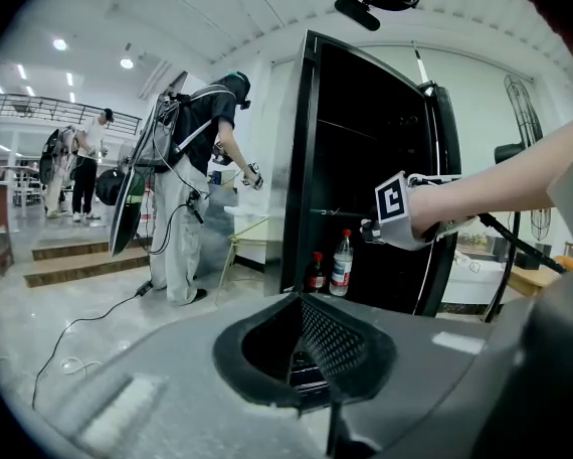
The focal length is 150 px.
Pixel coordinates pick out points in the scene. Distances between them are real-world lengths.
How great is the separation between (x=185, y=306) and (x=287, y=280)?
996mm

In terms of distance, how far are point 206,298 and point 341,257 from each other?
3.196 ft

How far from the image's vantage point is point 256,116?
1.47 m

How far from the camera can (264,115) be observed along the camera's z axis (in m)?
1.51

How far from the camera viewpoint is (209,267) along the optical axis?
1329 mm

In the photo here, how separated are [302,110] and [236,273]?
1442 millimetres

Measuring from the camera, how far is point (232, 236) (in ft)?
2.77

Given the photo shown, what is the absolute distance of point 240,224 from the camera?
2.764 feet

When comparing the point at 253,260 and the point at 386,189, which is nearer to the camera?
the point at 386,189

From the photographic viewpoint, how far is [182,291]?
2.722ft

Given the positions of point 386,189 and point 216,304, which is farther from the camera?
point 216,304

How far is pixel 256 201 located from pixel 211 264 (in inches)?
30.44

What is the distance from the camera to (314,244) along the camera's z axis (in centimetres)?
46.8

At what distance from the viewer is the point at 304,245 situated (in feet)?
0.71

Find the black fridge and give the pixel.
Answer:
(375, 157)

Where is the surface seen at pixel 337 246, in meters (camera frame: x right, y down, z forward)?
(0.170, 0.057, 0.492)

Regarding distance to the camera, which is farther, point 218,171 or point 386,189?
point 218,171

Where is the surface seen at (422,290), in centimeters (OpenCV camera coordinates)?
(34.8, 16.5, 29.6)
